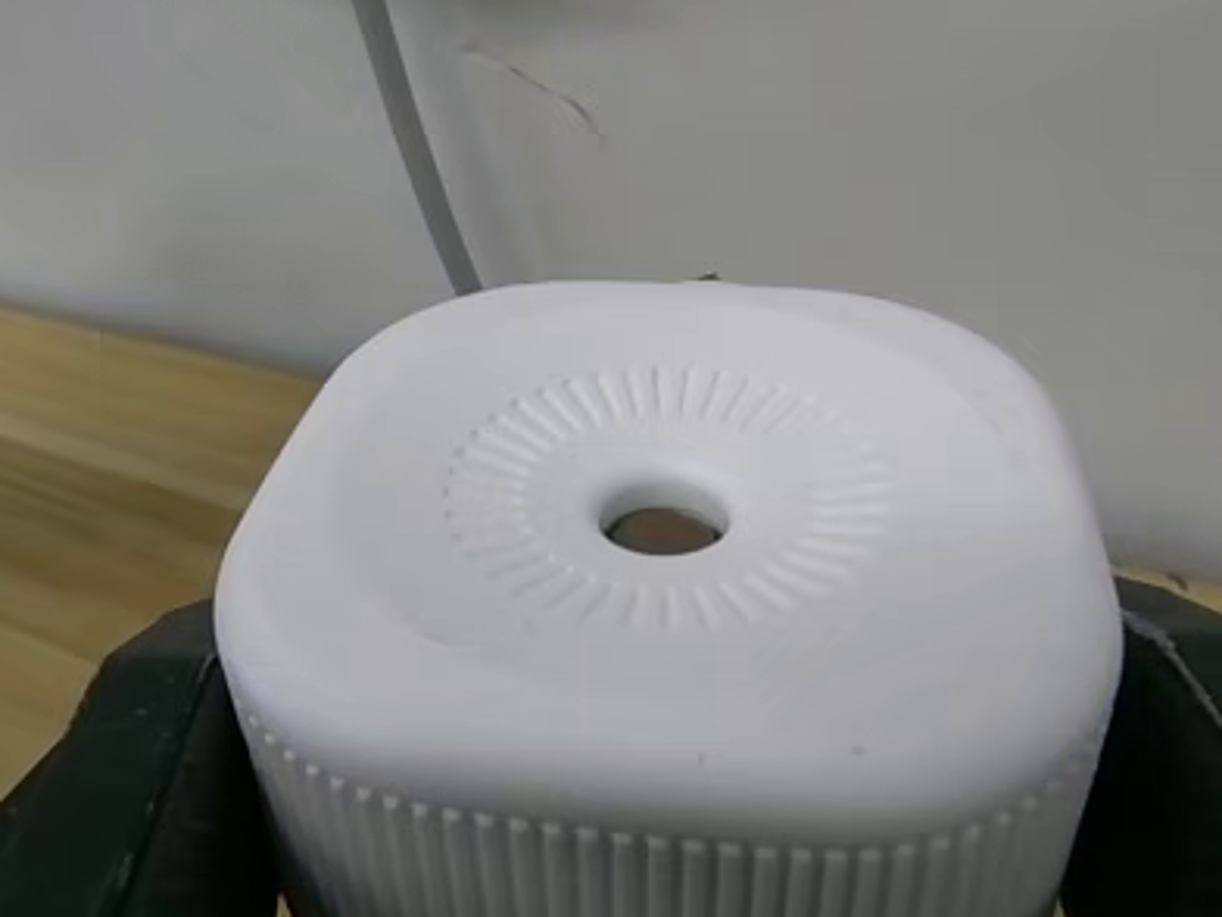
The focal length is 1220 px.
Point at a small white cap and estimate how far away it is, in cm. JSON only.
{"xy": [678, 849], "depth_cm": 6.3}
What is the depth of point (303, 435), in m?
0.09
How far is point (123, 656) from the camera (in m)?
0.08
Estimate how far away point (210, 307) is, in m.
0.41
